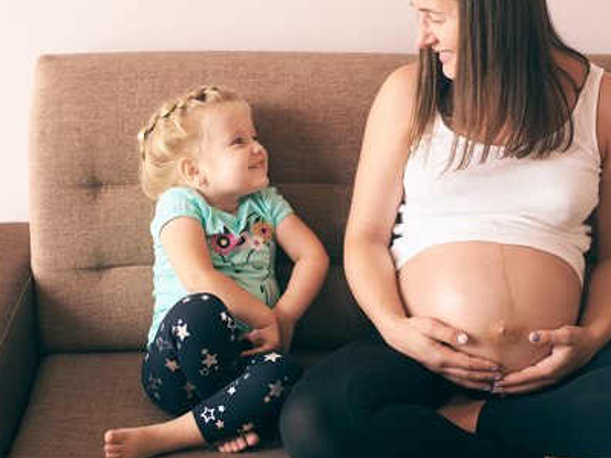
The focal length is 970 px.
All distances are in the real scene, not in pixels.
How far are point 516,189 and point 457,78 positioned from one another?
226 millimetres

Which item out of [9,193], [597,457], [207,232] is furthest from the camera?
[9,193]

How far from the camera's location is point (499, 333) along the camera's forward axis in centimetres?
159

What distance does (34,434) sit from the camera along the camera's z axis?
1678 mm

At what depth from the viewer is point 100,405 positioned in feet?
5.80

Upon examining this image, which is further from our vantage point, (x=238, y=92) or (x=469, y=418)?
(x=238, y=92)

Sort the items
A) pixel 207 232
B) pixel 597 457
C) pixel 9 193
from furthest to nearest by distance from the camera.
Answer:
pixel 9 193
pixel 207 232
pixel 597 457

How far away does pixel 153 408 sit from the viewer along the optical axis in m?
1.76

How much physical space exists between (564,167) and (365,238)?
0.39 m

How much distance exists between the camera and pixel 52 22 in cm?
213

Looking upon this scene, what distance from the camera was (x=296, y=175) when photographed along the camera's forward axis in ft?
6.42

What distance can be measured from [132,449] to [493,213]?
74 cm

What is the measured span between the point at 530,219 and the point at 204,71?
0.71 m

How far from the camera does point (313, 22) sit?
84.7 inches

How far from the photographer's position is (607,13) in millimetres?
2176

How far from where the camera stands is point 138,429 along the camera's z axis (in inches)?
62.8

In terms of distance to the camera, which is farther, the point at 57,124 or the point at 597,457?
the point at 57,124

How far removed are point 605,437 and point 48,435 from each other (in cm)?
92

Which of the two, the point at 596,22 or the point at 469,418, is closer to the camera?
the point at 469,418

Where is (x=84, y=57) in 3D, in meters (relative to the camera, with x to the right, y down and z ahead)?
(-0.44, -0.35, 1.97)

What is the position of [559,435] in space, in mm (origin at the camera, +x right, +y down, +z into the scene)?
(409, 333, 1543)

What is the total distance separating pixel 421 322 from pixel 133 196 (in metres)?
0.65

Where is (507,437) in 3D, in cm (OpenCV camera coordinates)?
(33, 34, 158)
